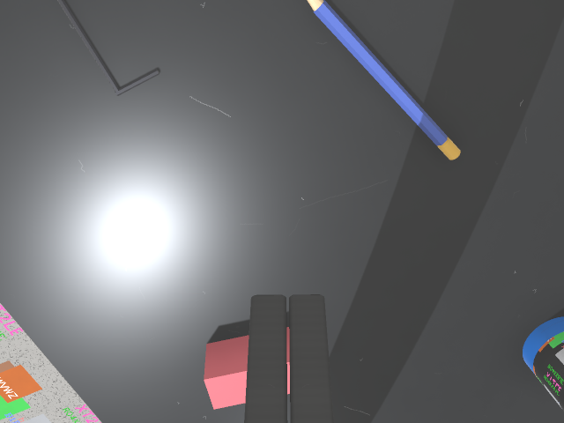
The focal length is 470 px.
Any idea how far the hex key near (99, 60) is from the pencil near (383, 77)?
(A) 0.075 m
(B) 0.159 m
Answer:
B
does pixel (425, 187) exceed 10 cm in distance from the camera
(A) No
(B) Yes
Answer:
B
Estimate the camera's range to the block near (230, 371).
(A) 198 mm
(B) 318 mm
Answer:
B
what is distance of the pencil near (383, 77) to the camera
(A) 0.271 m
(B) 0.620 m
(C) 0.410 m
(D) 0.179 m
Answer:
A
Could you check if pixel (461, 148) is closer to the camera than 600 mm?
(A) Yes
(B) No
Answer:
A
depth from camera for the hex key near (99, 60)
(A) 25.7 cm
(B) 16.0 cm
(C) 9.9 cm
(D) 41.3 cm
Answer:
A
